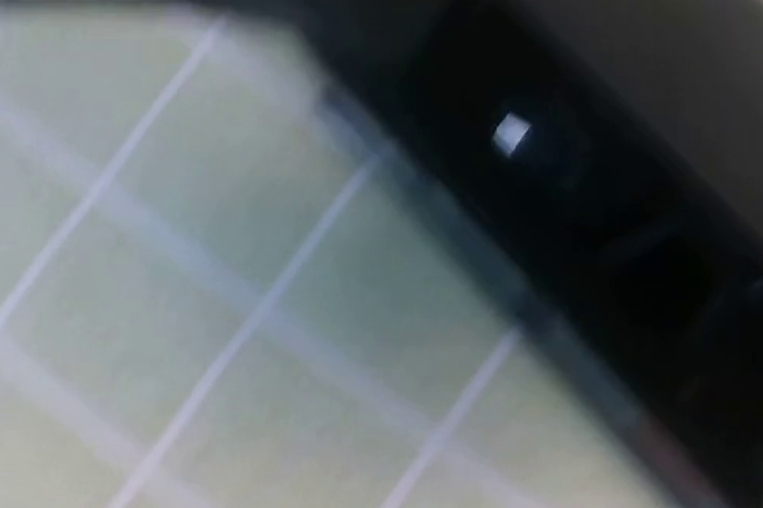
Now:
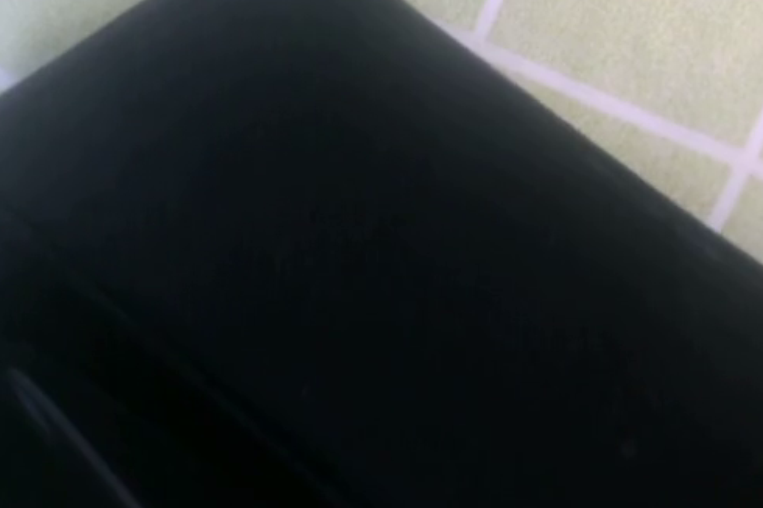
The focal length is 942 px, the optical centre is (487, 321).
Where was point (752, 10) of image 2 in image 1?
out of view
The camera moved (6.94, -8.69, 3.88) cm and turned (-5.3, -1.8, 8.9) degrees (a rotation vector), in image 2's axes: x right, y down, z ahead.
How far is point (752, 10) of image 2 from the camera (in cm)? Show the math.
Match in image 1: out of view, so can't triangulate
Depth by eye ≈ 15.0 cm
